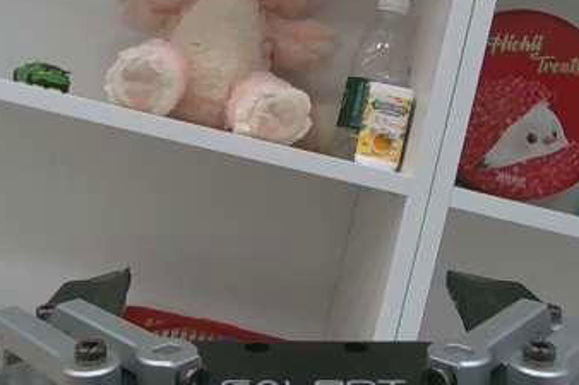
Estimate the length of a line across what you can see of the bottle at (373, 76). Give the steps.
Physical size ≈ 5.8 cm
Edges: (351, 70), (406, 86)
Size in the image = sqrt((406 - 351)^2 + (86 - 70)^2) = 57 px
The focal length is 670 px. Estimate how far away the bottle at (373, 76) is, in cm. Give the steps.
Distance from the camera = focal length * physical size / size in the image = 670 * 5.8 / 57 = 68.2 cm
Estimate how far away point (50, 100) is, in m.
0.59
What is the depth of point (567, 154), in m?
0.76
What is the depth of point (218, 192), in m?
0.83
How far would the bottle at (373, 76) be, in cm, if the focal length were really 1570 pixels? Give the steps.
Distance from the camera = focal length * physical size / size in the image = 1570 * 5.8 / 57 = 159.8 cm
